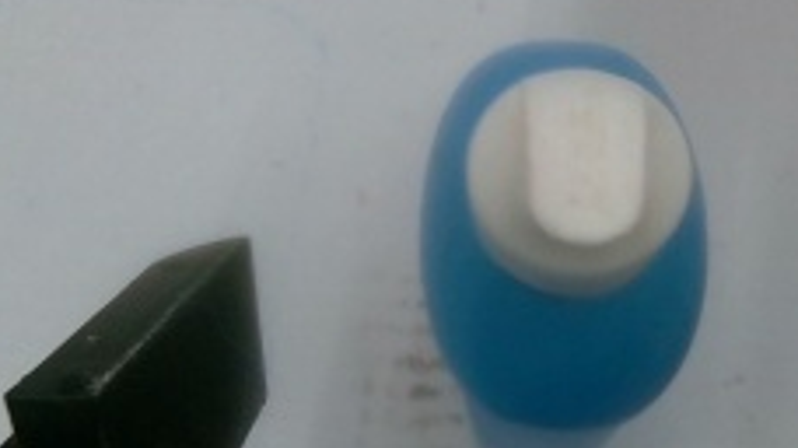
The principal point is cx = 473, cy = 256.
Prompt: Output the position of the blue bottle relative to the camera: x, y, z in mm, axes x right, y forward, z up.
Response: (11, 99, 6)

